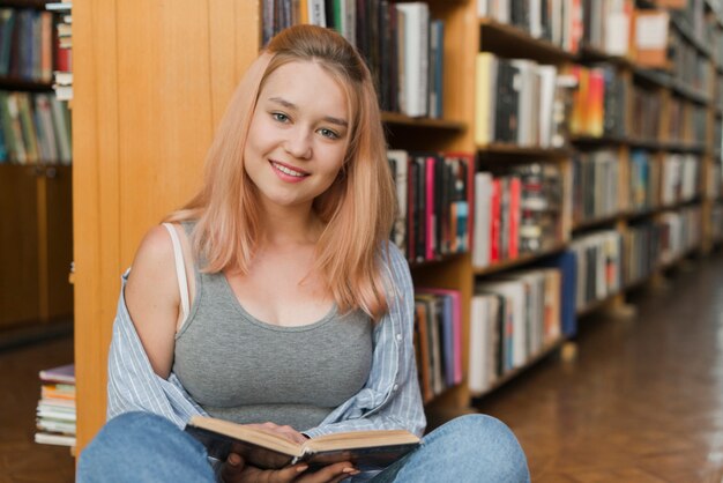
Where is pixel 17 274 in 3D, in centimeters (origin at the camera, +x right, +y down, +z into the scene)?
(-155, 15, 400)

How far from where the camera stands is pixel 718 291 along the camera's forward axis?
20.7ft

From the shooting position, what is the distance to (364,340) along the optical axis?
157 cm

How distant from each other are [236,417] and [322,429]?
149mm

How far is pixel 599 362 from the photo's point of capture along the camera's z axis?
391 cm

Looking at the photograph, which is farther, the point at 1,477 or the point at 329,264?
the point at 1,477

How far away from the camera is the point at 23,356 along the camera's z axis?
3.72 m

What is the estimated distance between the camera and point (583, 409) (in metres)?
3.13

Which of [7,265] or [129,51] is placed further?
[7,265]

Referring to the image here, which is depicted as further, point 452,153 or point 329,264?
point 452,153

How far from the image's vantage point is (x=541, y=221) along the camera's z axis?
3443mm

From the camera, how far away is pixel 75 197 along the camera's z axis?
191 cm

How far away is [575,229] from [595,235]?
0.14 meters

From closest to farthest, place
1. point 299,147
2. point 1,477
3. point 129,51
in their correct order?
1. point 299,147
2. point 129,51
3. point 1,477

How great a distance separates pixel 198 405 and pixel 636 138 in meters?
4.56

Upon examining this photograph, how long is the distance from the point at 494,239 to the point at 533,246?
40 cm

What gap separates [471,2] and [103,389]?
164 centimetres

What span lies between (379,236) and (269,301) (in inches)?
9.9

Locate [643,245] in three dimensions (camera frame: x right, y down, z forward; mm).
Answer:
(1787, 26, 5605)

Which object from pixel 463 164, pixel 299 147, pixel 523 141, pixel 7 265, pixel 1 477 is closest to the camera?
pixel 299 147

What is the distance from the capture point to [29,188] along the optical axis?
405 cm

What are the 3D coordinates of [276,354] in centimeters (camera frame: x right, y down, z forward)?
(-14, 19, 147)

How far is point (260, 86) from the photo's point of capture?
150 centimetres
